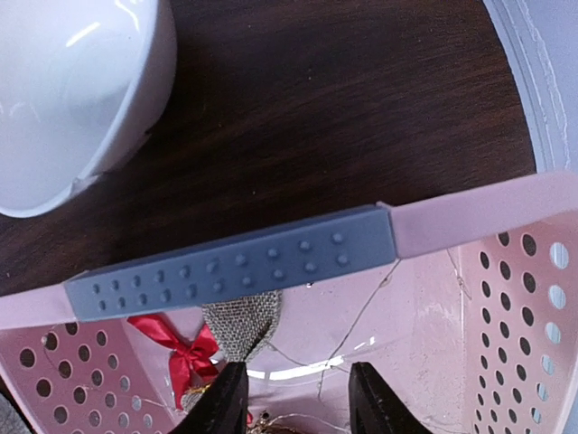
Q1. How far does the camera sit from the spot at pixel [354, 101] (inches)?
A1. ~5in

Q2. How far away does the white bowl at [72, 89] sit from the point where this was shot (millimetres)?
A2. ~118mm

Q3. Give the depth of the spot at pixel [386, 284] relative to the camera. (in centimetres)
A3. ~14cm

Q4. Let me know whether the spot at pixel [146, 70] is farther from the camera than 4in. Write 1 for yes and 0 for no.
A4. 0

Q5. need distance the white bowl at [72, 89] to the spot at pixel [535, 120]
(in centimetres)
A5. ~25cm

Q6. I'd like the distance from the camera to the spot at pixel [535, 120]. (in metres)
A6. ~0.13m

